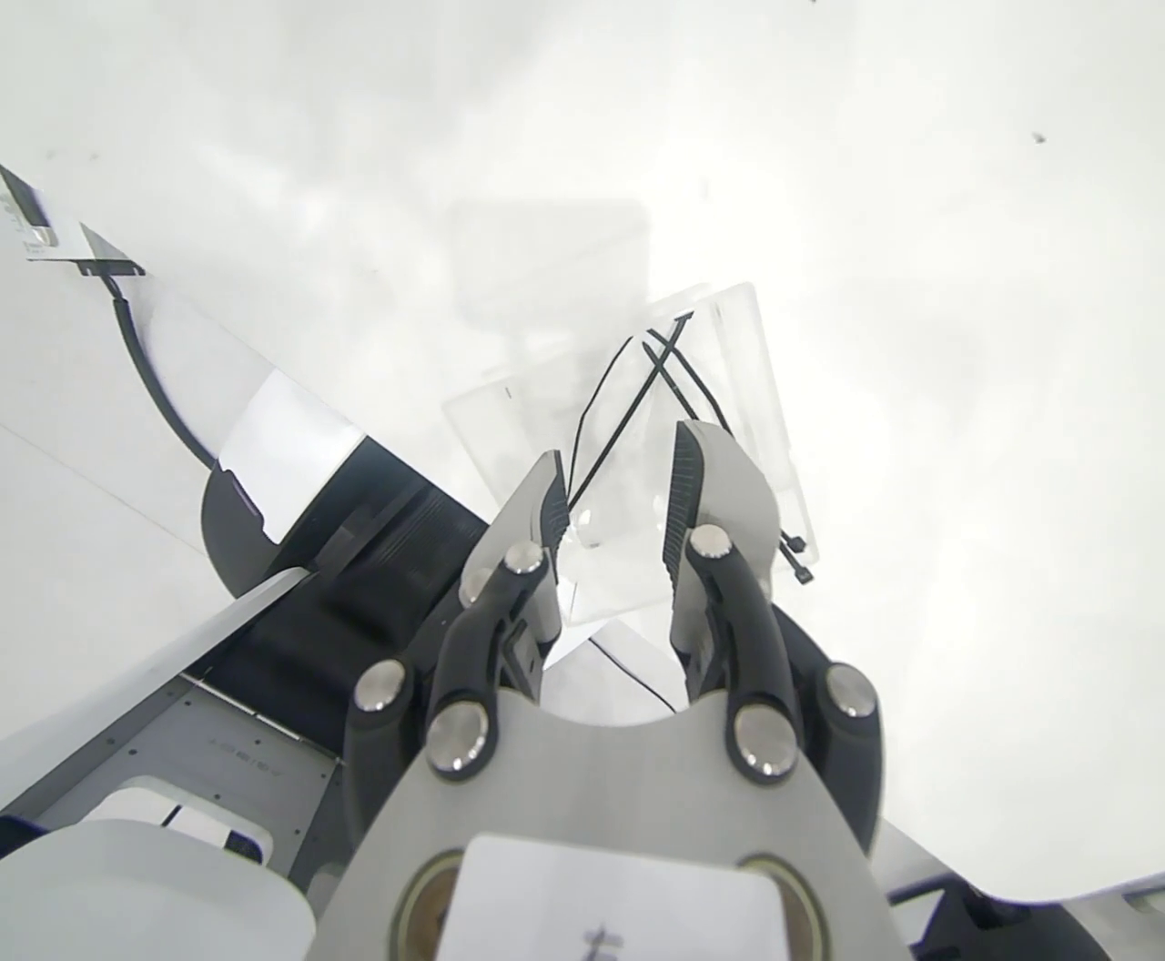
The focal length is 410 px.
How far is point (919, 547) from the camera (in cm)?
18.0
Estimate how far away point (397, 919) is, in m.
0.044
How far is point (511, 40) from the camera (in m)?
0.118
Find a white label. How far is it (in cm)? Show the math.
Location: (523, 899)
Opposite edges: (453, 897), (779, 897)
Span in pixels = 779 - 453 = 326 px
Real span ≈ 3.5 cm
Distance = focal length * real span / span in pixels = 410 * 3.5 / 326 = 4.4 cm
